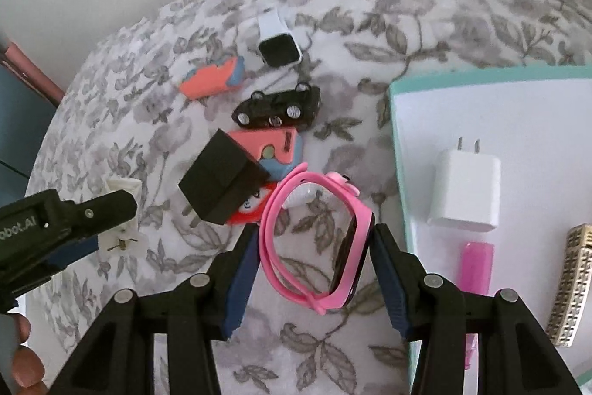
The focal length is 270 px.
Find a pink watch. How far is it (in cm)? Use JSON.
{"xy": [352, 250], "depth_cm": 10.7}
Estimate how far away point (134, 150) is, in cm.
26.8
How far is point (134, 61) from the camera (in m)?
0.381
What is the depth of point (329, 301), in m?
0.106
